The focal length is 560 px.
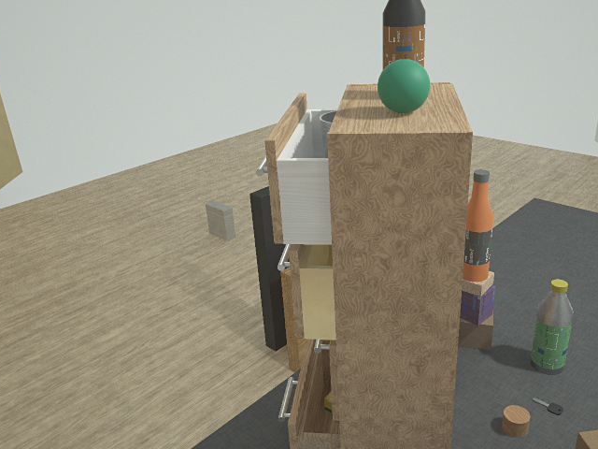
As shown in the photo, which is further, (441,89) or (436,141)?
(441,89)

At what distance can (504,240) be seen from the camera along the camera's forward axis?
1.660 metres

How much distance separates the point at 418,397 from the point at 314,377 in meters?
0.257

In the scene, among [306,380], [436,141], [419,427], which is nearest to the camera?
[436,141]

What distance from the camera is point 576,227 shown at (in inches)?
67.18

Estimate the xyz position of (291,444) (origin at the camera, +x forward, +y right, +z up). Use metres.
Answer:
(0.880, -0.012, -0.343)

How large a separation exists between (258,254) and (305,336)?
1768 millimetres

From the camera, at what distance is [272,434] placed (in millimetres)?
1039

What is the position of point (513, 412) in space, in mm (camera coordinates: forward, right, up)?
(997, 386, -338)

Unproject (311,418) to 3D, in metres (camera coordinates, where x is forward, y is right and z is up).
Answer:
(0.973, 0.022, -0.335)

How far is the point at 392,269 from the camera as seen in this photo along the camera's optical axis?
70.7 cm

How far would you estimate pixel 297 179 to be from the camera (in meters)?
0.689

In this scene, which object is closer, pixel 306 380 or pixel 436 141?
pixel 436 141

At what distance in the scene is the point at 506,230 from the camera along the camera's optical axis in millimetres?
1720

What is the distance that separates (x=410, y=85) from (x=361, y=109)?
0.089 m

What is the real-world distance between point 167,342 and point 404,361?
2.279 meters

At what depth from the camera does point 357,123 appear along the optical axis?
682 millimetres

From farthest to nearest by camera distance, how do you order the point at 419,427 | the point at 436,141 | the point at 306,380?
1. the point at 306,380
2. the point at 419,427
3. the point at 436,141

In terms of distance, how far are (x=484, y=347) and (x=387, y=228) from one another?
0.659m

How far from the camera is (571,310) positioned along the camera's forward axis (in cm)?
107.6

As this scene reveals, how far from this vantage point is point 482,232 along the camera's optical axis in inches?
43.55

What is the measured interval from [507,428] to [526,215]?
97.9cm
